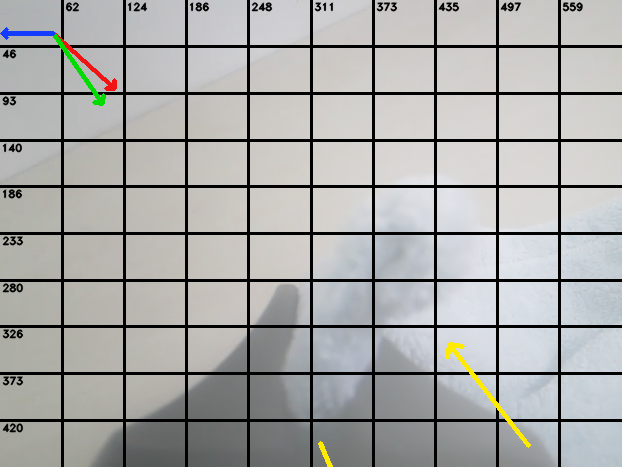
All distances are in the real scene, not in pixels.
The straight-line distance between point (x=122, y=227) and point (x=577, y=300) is 400 millimeters.
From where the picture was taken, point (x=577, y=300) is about 266 millimeters away.
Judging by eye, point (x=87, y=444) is 350 millimeters from the camera.
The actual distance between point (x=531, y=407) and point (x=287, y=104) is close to 354 millimeters.
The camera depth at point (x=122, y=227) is 483 millimeters.
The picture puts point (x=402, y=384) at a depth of 71 millimeters.
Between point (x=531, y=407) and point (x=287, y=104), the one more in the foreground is point (x=531, y=407).
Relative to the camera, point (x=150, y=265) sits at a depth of 435 millimeters.
